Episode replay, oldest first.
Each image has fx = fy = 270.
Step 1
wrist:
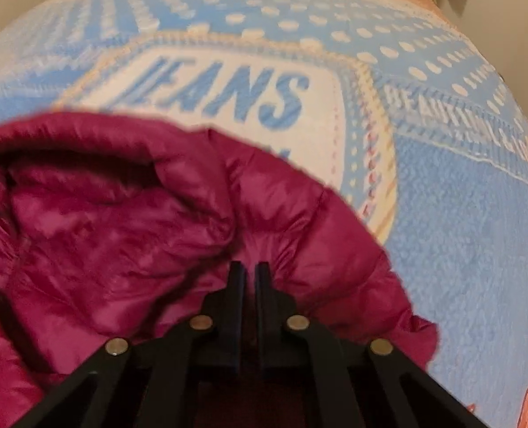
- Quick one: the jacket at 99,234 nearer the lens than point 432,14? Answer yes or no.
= yes
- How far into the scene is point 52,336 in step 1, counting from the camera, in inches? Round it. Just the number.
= 4
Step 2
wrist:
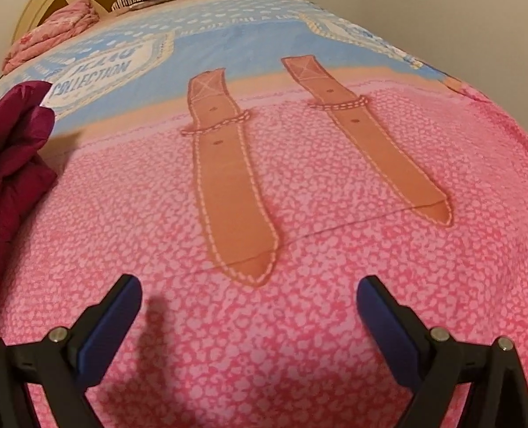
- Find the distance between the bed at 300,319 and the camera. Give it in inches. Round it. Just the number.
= 5
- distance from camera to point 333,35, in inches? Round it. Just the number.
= 16
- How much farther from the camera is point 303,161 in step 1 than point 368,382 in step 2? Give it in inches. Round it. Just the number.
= 4
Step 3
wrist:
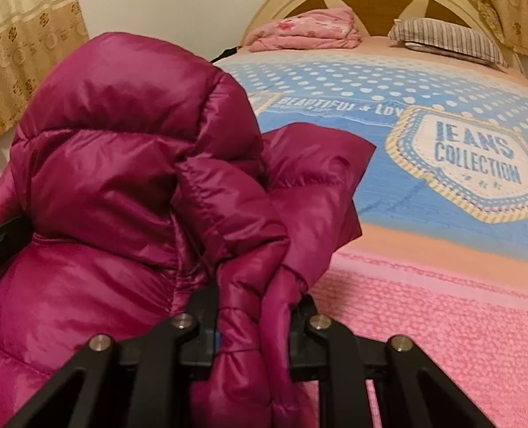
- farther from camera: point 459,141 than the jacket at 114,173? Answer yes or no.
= yes
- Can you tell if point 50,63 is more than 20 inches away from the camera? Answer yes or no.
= yes
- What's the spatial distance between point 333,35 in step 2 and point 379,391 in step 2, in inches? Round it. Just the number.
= 20
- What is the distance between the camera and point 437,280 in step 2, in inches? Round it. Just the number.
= 5
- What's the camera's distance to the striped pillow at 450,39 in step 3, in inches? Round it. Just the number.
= 33
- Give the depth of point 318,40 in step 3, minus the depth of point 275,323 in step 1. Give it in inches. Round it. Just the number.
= 39
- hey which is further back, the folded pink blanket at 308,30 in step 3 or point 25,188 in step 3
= folded pink blanket at 308,30 in step 3
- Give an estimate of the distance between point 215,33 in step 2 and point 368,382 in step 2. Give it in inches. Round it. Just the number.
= 21
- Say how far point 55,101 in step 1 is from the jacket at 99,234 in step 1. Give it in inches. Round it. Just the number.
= 8
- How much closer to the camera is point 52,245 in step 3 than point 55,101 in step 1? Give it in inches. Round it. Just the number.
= 4
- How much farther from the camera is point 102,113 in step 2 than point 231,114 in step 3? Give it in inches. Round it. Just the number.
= 6
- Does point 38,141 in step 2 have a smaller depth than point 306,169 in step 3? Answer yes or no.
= no
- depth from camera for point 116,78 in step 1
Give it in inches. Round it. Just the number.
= 9
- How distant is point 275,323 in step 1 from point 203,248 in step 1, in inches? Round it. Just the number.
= 2
